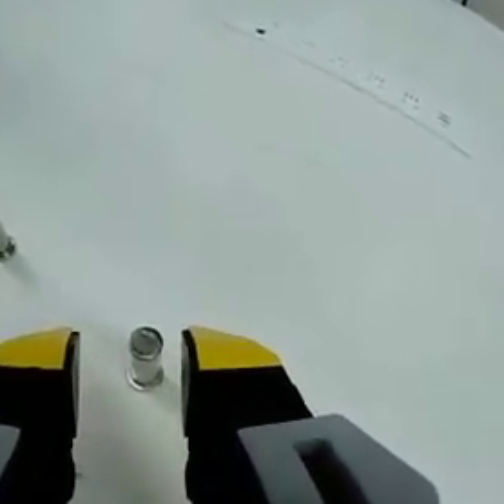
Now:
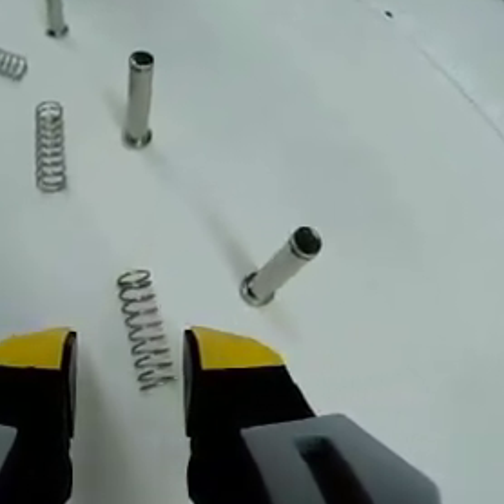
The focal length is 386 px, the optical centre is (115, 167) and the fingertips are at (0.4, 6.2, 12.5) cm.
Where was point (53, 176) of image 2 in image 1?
out of view
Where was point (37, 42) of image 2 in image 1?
out of view
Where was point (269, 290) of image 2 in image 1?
[155, 372]
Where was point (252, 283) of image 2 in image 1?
[135, 372]
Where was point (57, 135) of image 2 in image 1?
out of view
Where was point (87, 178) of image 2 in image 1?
out of view
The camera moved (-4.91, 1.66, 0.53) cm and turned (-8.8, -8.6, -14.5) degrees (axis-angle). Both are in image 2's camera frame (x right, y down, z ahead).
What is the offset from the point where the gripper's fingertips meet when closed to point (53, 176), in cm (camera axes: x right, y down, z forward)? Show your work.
Same point in image 1: out of view, so can't triangulate
Depth by eye ~ 19.9 cm
Right of the camera = (x - centre x) * depth / focal length = (53 - 115) * 19.9 / 386 = -3.2 cm
Down from the camera = (y - centre y) * depth / focal length = (176 - 167) * 19.9 / 386 = 0.5 cm
Offset = (right, down, depth) - fingertips = (-3.2, 0.5, 19.9) - (0.4, 6.2, 12.5) = (-3.6, -5.7, 7.4) cm
If I closed now, would that point be between the fingertips? no
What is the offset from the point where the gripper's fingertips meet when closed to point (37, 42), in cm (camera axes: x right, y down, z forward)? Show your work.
Same point in image 1: out of view, so can't triangulate
Depth by eye ~ 27.0 cm
Right of the camera ~ -5.8 cm
Down from the camera ~ -9.2 cm
Offset = (right, down, depth) - fingertips = (-5.8, -9.2, 27.0) - (0.4, 6.2, 12.5) = (-6.2, -15.4, 14.5) cm
If I closed now, would that point be between the fingertips? no
